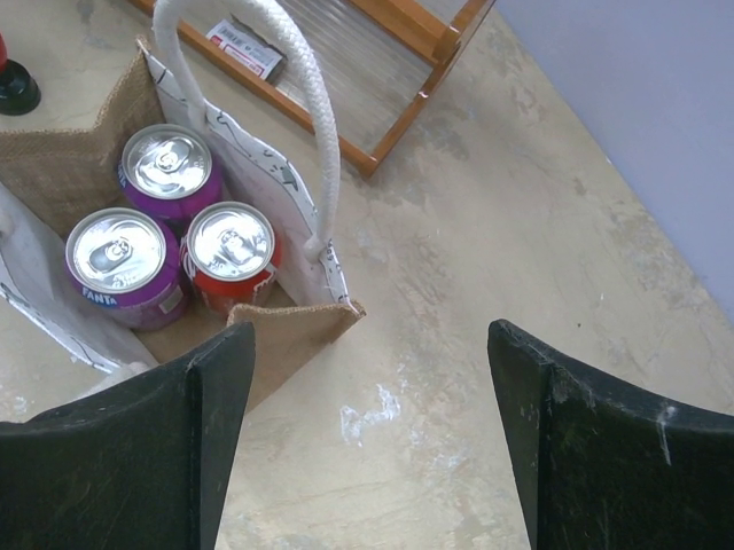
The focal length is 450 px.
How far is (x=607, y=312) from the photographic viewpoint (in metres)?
0.503

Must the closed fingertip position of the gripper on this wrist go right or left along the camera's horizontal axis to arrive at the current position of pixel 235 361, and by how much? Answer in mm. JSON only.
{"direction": "left", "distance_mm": 39}

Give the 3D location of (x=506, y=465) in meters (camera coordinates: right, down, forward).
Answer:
(0.124, 0.174, 0.422)

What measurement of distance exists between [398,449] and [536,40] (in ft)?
1.704

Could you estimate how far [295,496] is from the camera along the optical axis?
0.365 metres

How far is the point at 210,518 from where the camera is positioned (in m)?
0.109

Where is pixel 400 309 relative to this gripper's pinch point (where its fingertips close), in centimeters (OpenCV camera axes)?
(2.6, 1.2, 28.4)

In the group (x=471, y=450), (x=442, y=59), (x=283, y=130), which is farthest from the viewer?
(x=283, y=130)

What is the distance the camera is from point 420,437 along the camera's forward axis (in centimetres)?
40.7

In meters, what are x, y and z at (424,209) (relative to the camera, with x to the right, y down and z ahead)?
(0.053, -0.075, 0.472)

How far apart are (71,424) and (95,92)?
1.449 ft

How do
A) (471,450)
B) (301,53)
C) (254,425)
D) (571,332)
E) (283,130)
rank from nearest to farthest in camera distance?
(301,53)
(254,425)
(471,450)
(283,130)
(571,332)

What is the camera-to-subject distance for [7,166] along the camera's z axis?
25.7cm

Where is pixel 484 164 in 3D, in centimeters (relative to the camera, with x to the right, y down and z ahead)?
(12.5, -13.2, 50.9)

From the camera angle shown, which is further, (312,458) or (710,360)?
(710,360)

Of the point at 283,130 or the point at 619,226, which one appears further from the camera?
the point at 619,226

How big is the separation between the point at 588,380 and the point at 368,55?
497 millimetres

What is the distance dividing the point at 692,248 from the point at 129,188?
2.005ft

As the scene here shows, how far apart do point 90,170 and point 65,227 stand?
0.287ft

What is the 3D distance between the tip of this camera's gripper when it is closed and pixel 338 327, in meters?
0.163

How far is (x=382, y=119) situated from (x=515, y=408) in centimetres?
42.0

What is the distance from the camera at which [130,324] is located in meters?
0.330

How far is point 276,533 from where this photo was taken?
13.93 inches

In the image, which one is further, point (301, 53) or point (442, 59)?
point (442, 59)

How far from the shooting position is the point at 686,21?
1.454 ft

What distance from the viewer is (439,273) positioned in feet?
1.496

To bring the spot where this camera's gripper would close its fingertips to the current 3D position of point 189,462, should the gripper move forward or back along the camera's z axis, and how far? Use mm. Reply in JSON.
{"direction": "back", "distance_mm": 52}
